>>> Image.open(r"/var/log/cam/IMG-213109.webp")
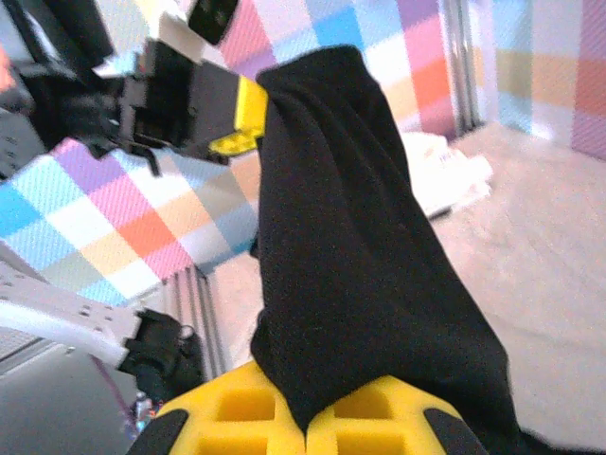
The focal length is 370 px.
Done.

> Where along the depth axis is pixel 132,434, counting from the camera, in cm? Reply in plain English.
I'd say 55.3cm.
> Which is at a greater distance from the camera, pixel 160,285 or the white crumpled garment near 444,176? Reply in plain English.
Pixel 160,285 is more distant.
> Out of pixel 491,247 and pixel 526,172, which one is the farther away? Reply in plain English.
Pixel 526,172 is the farther one.
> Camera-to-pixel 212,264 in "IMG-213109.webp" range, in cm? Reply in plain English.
Around 85.8cm.
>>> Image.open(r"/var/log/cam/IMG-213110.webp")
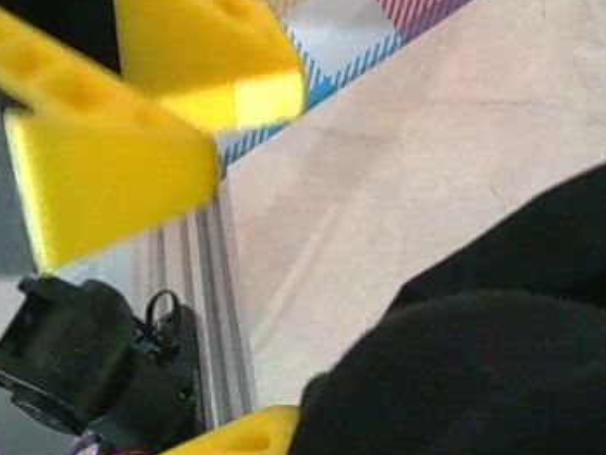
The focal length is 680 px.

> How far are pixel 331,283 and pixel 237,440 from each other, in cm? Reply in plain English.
About 42.8cm.
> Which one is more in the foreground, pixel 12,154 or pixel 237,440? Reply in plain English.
Going with pixel 237,440.
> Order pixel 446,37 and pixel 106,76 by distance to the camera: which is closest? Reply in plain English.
Looks like pixel 106,76.
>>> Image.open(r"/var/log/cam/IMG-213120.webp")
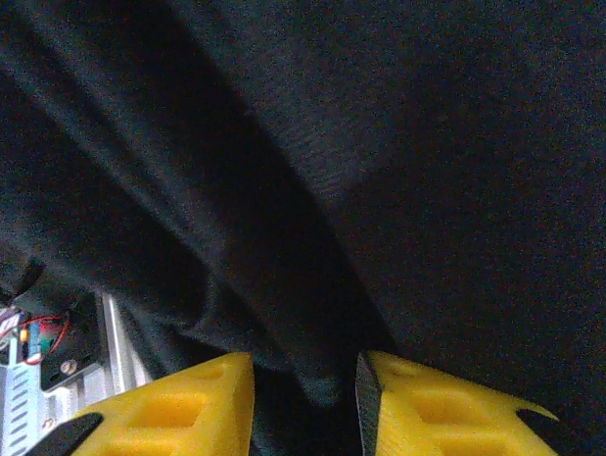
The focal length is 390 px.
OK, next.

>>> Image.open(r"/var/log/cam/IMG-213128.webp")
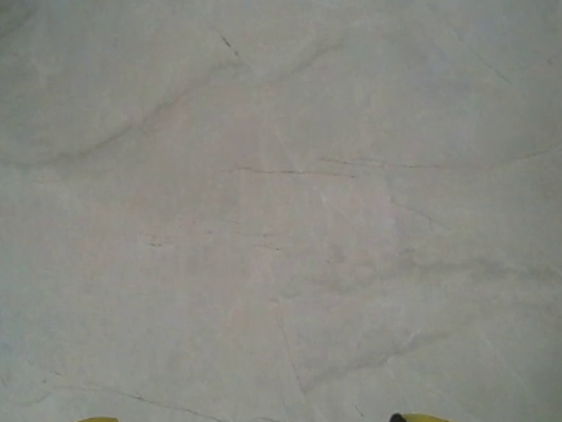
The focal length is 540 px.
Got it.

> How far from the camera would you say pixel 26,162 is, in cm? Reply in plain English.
The camera is 35.5cm from pixel 26,162.
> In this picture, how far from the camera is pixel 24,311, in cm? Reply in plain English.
Roughly 32.4cm.
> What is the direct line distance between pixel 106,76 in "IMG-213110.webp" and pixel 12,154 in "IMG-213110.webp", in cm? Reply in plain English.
Approximately 2.5cm.
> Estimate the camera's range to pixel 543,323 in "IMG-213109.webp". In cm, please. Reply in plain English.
Estimated at 45.4cm.
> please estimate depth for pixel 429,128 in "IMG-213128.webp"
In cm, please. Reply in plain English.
Looks like 22.8cm.
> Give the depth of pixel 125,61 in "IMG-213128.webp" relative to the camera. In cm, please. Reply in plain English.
Somewhere near 32.9cm.
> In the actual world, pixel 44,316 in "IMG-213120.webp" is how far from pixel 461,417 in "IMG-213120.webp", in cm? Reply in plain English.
approx 44.4cm
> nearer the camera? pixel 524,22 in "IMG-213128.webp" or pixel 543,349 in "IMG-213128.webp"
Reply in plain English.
I'd say pixel 543,349 in "IMG-213128.webp".
